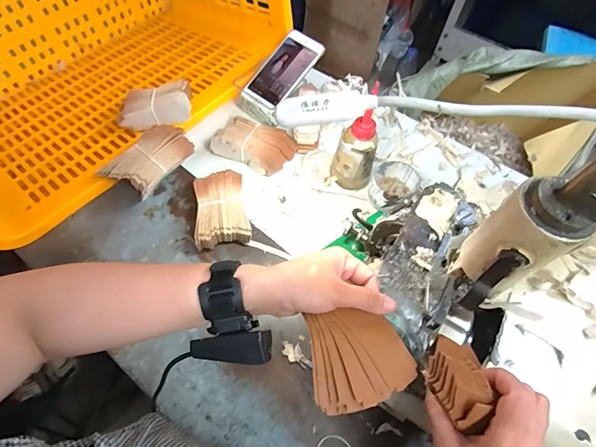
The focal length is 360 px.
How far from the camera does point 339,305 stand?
31.4 cm

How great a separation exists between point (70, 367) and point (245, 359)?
859mm

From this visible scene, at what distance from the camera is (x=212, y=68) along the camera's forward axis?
0.69 m

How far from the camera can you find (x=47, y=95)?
699mm

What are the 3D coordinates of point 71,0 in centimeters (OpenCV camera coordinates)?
(-44.3, -43.6, 70.3)

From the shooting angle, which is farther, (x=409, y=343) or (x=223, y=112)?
(x=223, y=112)

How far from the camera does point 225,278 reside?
308 mm

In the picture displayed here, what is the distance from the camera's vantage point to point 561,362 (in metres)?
0.34

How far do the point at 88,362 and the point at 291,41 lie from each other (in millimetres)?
930

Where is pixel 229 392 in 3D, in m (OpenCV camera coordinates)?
(-0.083, 0.205, 0.437)

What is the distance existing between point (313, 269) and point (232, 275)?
0.232ft

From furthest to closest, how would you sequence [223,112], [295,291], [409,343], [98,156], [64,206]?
[223,112]
[98,156]
[64,206]
[409,343]
[295,291]

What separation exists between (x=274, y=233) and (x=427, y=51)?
68.72 inches

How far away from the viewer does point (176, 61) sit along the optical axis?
0.72 m

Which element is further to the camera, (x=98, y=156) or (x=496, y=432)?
(x=98, y=156)

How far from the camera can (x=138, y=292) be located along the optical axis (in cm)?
29.1

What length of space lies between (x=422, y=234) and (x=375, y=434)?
24.0 cm

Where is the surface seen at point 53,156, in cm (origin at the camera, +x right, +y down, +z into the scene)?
(-39.5, -10.8, 58.2)

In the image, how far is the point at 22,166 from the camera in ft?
1.92

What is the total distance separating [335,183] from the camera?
58.0cm

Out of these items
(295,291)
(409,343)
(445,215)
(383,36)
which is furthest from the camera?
(383,36)

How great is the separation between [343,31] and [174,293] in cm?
165.1
